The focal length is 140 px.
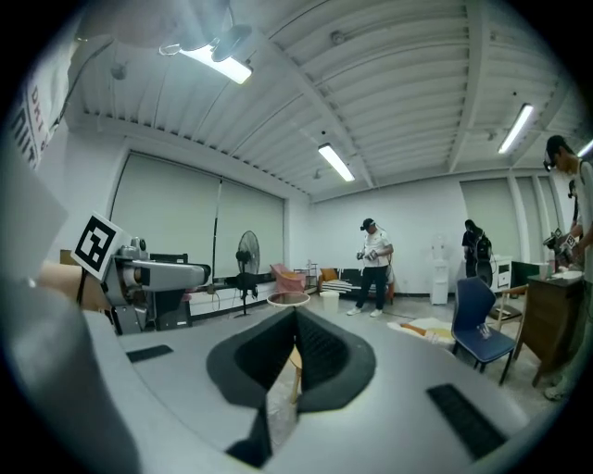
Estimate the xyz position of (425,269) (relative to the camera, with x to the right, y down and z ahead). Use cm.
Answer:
(285.2, 73.0, 246.3)

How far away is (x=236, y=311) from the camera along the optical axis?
2308 mm

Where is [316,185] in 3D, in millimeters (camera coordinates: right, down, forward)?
(488, -1435, 3713)

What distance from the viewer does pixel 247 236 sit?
83.19 inches

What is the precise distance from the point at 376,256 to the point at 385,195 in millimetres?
2098

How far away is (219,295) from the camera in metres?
2.166

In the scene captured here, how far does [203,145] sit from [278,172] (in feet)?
5.452

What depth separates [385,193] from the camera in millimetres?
3171

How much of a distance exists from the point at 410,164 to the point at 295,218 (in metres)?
3.118

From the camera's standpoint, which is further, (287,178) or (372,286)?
(287,178)

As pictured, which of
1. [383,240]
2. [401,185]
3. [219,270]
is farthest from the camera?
[401,185]

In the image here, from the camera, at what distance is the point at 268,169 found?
9.554ft

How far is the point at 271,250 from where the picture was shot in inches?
133.90

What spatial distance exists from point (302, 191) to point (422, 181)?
127.56 inches

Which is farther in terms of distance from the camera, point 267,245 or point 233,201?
point 267,245

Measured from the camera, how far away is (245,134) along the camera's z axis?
73.34 inches

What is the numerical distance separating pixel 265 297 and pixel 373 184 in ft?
12.475

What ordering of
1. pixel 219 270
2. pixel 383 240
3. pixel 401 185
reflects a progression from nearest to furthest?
pixel 383 240 → pixel 219 270 → pixel 401 185

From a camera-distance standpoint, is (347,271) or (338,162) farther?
(347,271)

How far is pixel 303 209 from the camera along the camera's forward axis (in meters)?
4.073

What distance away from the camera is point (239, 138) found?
1928 mm

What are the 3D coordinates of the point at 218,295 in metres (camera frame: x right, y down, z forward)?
(-1.374, 0.998, 2.095)

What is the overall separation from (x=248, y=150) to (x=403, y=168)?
3380mm
